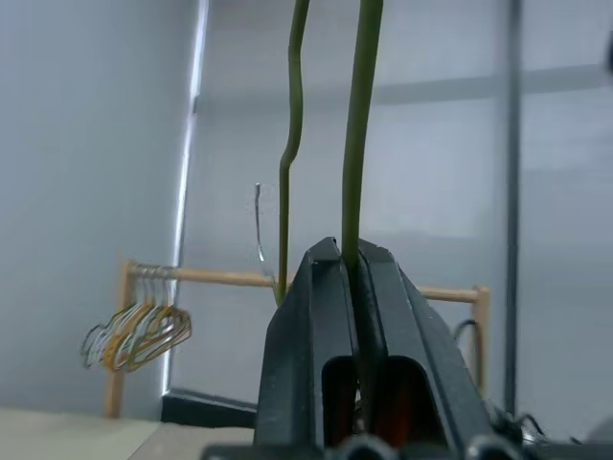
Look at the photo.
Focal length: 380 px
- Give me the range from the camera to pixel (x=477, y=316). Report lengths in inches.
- 26.3 inches.
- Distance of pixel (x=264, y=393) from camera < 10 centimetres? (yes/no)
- Yes.
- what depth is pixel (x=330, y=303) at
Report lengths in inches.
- 2.7 inches.
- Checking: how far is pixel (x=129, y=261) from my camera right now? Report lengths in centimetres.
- 84.0 centimetres.
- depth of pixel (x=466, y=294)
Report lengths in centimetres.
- 67.8 centimetres.
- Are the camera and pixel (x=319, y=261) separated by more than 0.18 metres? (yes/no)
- No.
